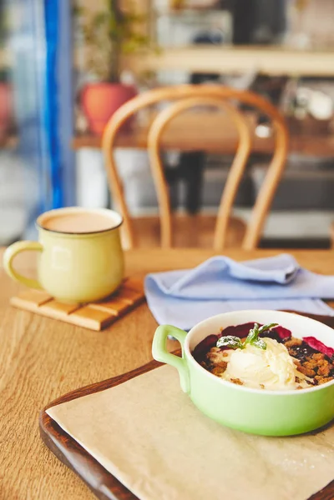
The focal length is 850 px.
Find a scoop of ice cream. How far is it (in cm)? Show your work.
Position in the image: (263, 367)
Opposite edges: (228, 362), (301, 374)
Size in pixels = √((301 - 228)² + (374 - 362)²) = 74 px
Actual size ≈ 6.0 cm
Depth = focal length · actual size / size in pixels = 850 · 6.0 / 74 = 68.9 cm
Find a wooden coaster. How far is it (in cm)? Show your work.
Position in the image: (83, 312)
Opposite edges: (12, 305), (144, 298)
Size in pixels = √((144 - 12)² + (305 - 298)²) = 132 px
Actual size ≈ 14.0 cm
Depth = focal length · actual size / size in pixels = 850 · 14.0 / 132 = 90.2 cm
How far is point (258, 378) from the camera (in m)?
0.688
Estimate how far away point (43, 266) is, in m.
0.900
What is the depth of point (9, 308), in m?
0.915
